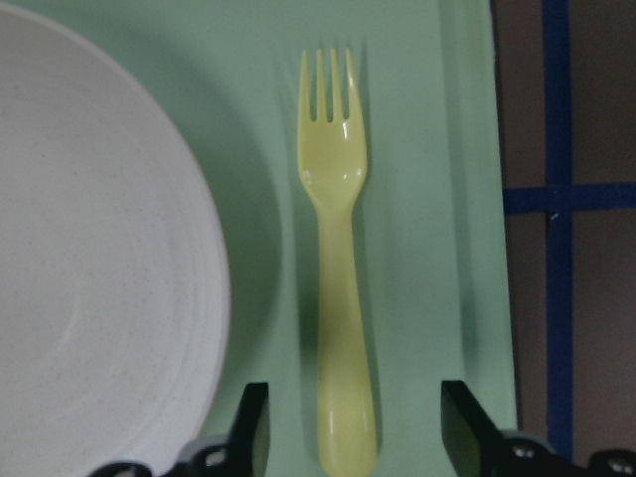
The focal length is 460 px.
The actual distance between point [200, 36] and point [390, 430] is close to 0.17 meters.
Along the camera's viewing axis, point [200, 36] is 0.17 meters out.
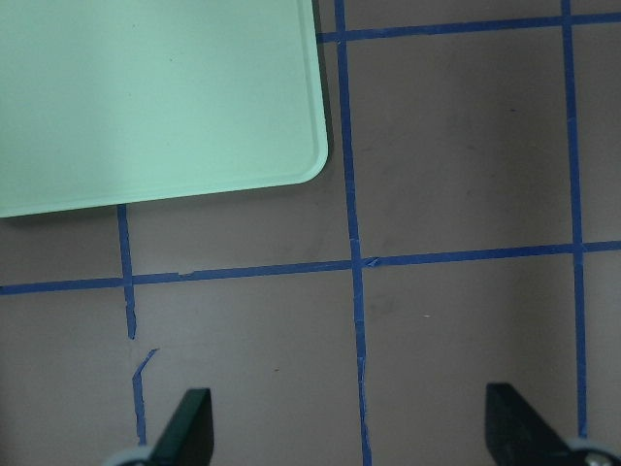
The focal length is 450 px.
The actual distance between point [376, 23] and point [404, 19] is close to 0.03 meters.
Along the camera's viewing axis, point [557, 106] is 0.47 meters out.
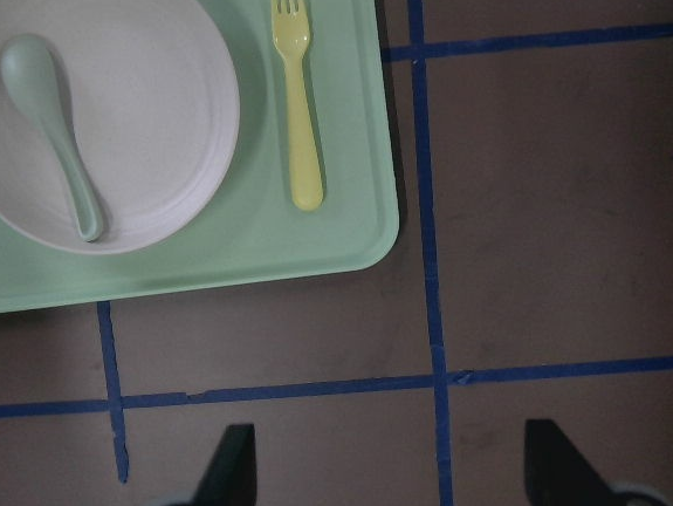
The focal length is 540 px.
The actual distance between point [347, 1] and point [426, 179] is close to 0.13 meters.
Along the camera's viewing axis, point [453, 445] is 0.41 meters out.
